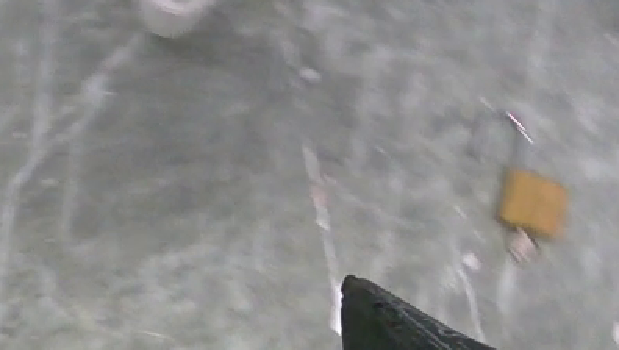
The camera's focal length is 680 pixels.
[request] How far is point 347,247 from where the picture was taken (m)? Round it.
[reply] 0.39 metres
[request] delta depth point 590,224 vs point 122,258 (m)? Round it.
[reply] 0.10 metres
[request] Distance of point 124,164 from the lens (m)? Round it.
[reply] 0.35 metres
[request] Who is nearer to the camera, point 47,85 or point 522,214?
[reply] point 47,85
[request] Please tell me the depth of point 224,266 as seen from the camera. Report lengths in m. Round it.
[reply] 0.36 metres
